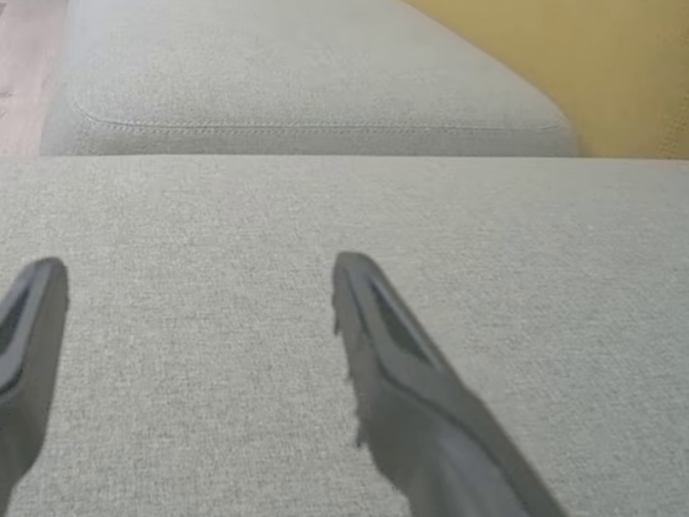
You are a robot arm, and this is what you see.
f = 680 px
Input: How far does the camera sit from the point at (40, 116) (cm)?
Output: 136.0 centimeters.
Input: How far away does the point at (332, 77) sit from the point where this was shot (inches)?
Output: 27.9 inches.
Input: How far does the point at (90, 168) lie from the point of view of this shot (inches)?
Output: 17.3 inches.
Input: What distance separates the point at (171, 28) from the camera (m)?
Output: 0.764 meters.
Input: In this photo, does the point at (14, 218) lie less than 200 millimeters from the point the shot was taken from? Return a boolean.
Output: False
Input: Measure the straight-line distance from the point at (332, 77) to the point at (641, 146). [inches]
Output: 12.9 inches.
